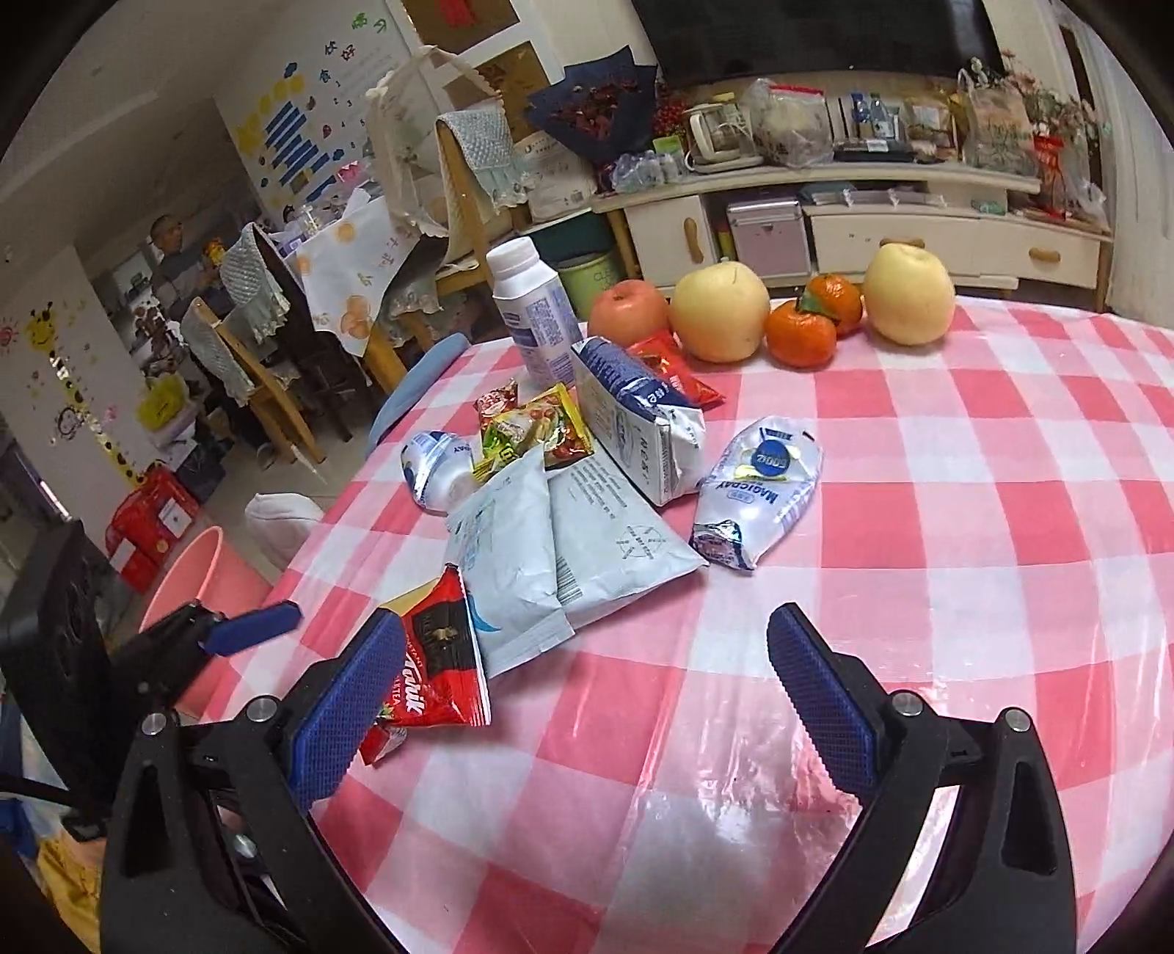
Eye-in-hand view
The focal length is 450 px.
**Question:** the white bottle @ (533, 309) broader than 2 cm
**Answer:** yes

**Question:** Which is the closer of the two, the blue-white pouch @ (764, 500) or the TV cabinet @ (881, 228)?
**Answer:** blue-white pouch

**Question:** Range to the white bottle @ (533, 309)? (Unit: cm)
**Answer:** 33.6

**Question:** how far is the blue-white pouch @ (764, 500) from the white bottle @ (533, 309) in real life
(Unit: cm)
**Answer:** 23.4

